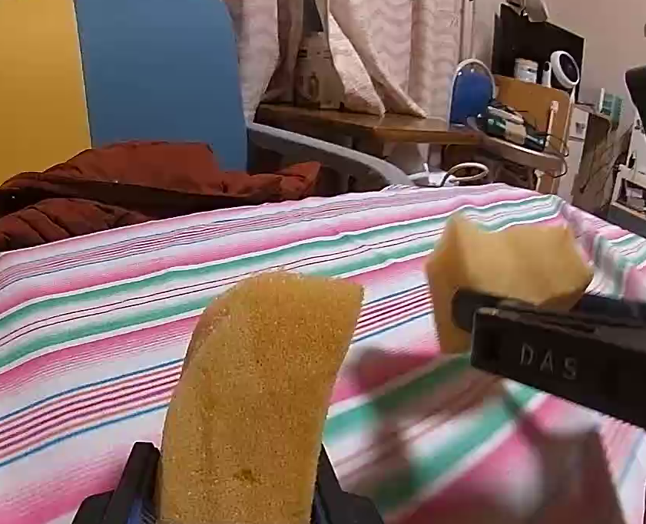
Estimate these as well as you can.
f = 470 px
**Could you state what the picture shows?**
The picture shows an indoor room viewed from a gripper with yellowish, sponge-like pieces, held over a striped cloth.

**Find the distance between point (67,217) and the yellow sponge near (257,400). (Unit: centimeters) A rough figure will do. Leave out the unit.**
46

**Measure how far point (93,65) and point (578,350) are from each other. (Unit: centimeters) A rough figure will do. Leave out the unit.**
95

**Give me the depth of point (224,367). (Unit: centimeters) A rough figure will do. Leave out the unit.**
9

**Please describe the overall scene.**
Two pieces of yellowish, sponge-like material attached to black gripper parts appear in the foreground above a cloth with pink, green and white stripes. Behind the cloth are a crumpled reddish-brown fabric, a blue and yellow panel, and a wooden surface in front of patterned curtains. Various household items are gathered in the background on the right.

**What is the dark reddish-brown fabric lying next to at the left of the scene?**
The reddish-brown fabric is next to a blue and yellow panel.

